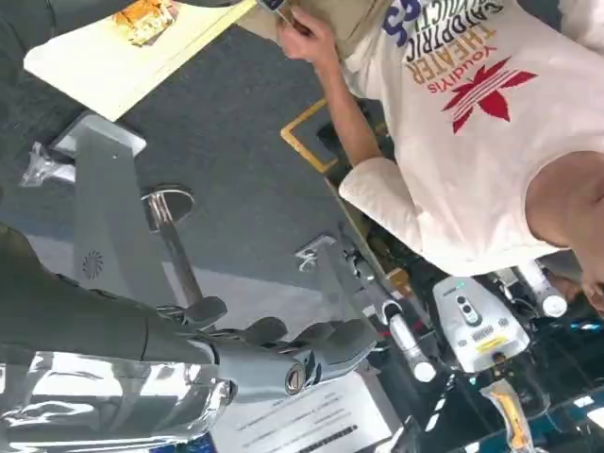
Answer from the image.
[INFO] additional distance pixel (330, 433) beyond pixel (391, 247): 14.8 ft
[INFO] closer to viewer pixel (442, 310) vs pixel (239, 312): Pixel (442, 310)
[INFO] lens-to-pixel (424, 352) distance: 5.9 ft
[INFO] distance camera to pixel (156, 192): 6.2 ft
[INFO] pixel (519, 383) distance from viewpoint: 5.6 ft
